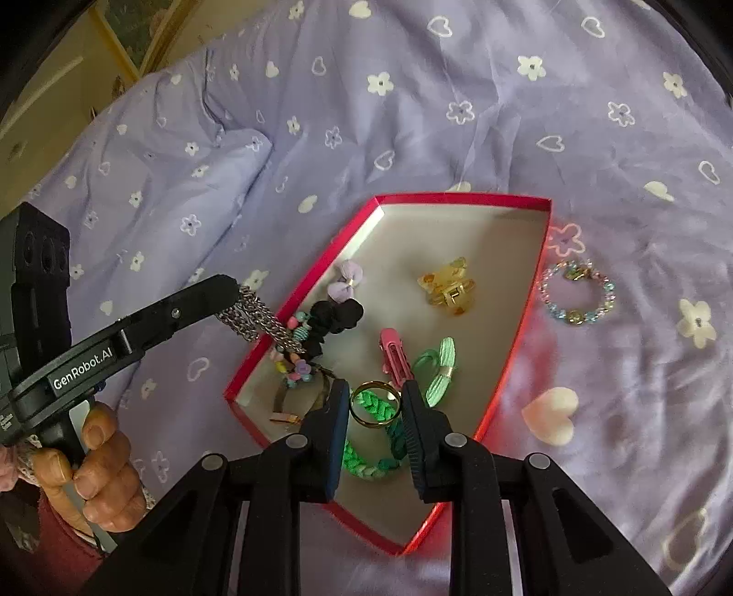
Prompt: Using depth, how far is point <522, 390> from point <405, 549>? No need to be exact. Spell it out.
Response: five inches

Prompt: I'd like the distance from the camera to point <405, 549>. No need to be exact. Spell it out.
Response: four inches

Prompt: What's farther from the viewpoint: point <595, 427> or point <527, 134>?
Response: point <527, 134>

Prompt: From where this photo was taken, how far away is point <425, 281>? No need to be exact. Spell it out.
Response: eight inches

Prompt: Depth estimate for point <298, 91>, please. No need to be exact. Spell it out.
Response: sixteen inches

